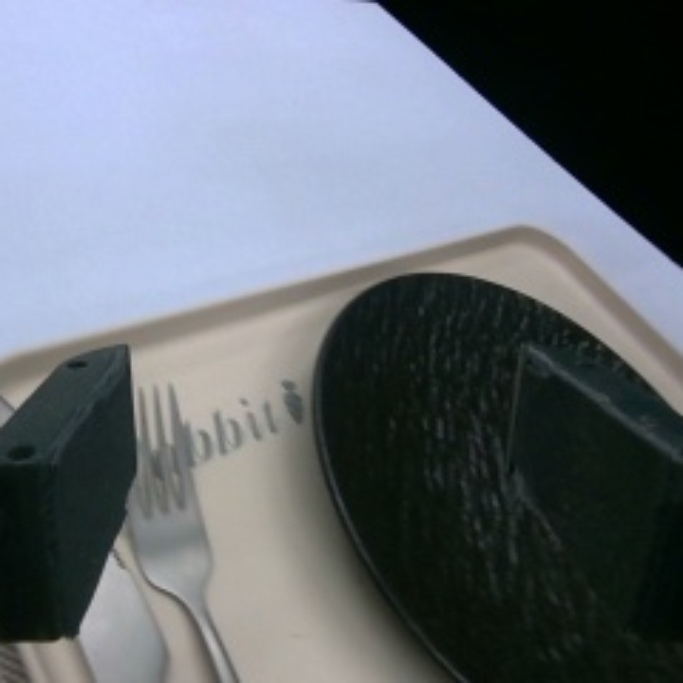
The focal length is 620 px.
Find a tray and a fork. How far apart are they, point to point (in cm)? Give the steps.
Tray: pixel (305, 618), depth ≈ 19.8 cm
Fork: pixel (160, 505), depth ≈ 20.3 cm
Difference in the image plane ≈ 5.9 cm
Depth difference = 20.3 − 19.8 = 0.5 cm
Distance = √(difference in the image plane² + depth difference²) = √(5.9² + 0.5²) = 5.9 cm
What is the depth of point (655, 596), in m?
0.071
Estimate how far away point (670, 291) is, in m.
0.454
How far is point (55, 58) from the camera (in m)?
0.353
